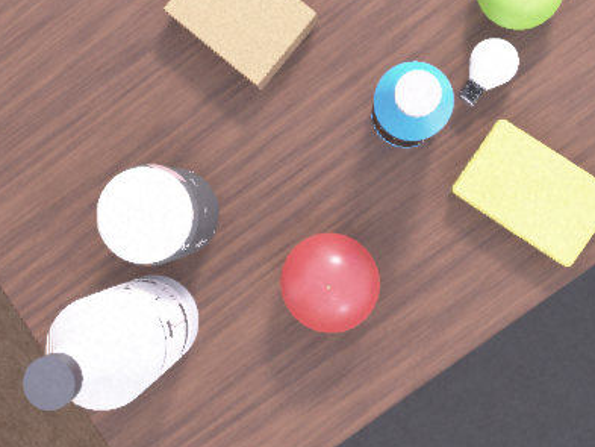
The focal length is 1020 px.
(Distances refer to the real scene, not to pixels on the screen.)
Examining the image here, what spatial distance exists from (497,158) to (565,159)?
5.2cm

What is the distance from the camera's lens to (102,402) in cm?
66.4

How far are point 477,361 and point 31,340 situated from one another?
0.683 m

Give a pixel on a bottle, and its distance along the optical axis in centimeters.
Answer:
(112, 344), 64.4 centimeters

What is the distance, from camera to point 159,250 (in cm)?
72.6

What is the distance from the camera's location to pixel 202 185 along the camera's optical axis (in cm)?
80.9

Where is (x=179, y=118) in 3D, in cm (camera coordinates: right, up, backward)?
(-10.0, 8.9, -86.4)

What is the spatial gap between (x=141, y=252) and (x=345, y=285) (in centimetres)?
16.2

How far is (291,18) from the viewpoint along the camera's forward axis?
0.820 metres

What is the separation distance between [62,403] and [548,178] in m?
0.434

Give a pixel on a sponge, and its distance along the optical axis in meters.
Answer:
(535, 193), 0.822 meters

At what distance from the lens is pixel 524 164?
0.822 m

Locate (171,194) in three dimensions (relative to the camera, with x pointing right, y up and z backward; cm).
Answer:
(-8.9, 2.0, -72.5)

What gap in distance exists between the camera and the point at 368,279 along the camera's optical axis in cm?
79.8

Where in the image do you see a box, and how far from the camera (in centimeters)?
[241,14], 82.3 centimeters

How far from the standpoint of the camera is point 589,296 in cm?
159.7

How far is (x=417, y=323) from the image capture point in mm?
857
